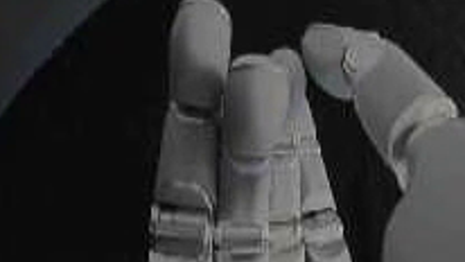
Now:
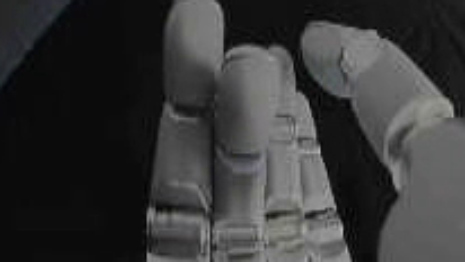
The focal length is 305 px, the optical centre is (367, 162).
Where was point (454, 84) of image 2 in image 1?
out of view
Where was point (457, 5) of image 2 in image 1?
out of view
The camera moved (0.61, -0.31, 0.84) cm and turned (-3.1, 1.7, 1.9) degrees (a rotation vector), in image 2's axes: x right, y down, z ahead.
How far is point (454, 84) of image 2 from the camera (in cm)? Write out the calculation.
In image 1: out of view, so can't triangulate
Depth ~ 103.2 cm
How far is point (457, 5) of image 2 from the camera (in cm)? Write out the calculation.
In image 1: out of view, so can't triangulate
Depth ~ 110.9 cm
